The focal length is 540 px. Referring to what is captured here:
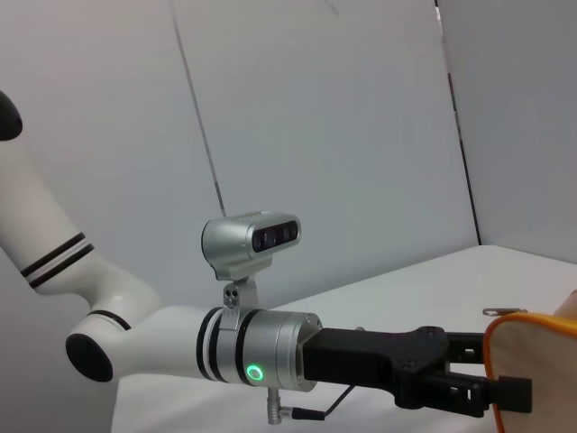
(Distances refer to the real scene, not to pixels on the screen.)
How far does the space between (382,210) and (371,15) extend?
0.306 metres

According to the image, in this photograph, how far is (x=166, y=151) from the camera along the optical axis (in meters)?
0.807

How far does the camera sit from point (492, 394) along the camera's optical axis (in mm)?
359

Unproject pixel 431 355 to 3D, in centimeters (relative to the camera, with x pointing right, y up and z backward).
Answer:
(9.5, -9.6, -38.1)

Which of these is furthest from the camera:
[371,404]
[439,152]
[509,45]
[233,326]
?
[439,152]

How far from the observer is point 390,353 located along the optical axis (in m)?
0.390

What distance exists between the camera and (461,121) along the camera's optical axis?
0.899 m

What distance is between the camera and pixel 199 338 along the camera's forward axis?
44.8 centimetres

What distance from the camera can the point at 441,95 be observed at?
2.937 feet

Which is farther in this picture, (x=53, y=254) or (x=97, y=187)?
(x=97, y=187)

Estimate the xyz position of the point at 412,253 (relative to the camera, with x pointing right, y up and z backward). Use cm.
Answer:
(19.8, -5.9, -92.0)

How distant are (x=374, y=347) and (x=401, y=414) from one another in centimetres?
14.7

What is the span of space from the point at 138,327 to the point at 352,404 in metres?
0.222

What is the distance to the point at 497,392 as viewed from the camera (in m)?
0.357

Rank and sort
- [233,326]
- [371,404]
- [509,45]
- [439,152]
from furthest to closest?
[439,152] → [509,45] → [371,404] → [233,326]

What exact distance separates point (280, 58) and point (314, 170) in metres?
0.179

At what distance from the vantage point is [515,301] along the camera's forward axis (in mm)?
687

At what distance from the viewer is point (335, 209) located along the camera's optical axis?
2.894 ft

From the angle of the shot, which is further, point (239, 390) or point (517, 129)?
point (517, 129)

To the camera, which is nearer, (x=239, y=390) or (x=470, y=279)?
(x=239, y=390)

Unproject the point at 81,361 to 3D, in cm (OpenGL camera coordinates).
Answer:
(-18.8, -12.6, -48.5)

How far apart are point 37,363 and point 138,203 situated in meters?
0.270

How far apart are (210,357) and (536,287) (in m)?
0.471
